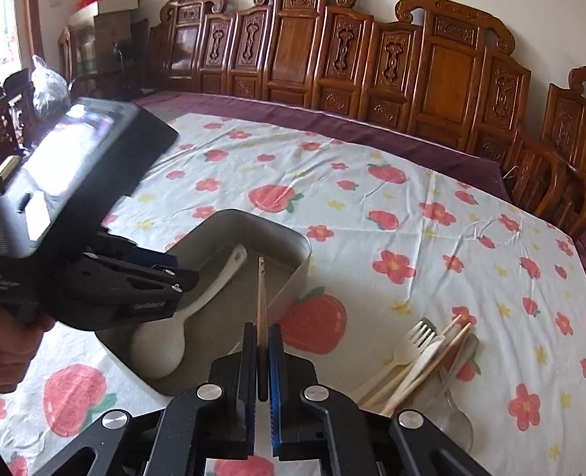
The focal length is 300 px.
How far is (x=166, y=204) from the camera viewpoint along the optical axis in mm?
437

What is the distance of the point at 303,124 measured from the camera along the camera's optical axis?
3.516 ft

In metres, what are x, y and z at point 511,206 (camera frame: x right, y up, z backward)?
(0.488, 0.079, -0.543)

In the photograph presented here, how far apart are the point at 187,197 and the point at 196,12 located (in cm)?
155.4

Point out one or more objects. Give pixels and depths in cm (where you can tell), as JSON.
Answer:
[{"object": "wooden chopstick", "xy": [262, 291]}, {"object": "purple cloth", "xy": [313, 114], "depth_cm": 118.9}, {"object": "metal tray", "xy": [287, 286], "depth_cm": 26.8}, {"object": "white rice spoon", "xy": [185, 316], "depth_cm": 27.1}]

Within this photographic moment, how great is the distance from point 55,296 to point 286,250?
259 millimetres

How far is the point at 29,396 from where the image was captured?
18.1 cm

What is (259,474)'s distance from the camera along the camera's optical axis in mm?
177

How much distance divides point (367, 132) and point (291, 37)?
62.3 centimetres

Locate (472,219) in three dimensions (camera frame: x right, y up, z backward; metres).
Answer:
(0.325, 0.038, -0.477)

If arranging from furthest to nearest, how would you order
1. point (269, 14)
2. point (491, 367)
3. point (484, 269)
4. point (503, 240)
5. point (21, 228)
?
point (269, 14) > point (503, 240) > point (484, 269) > point (491, 367) > point (21, 228)

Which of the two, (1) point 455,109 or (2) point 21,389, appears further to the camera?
(1) point 455,109

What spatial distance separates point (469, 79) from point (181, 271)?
127.8 cm

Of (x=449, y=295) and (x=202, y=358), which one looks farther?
(x=449, y=295)

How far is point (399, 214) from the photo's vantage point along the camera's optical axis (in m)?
0.460

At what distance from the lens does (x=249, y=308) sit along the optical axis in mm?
302

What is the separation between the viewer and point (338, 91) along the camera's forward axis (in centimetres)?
121.5

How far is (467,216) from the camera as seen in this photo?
48.2 cm
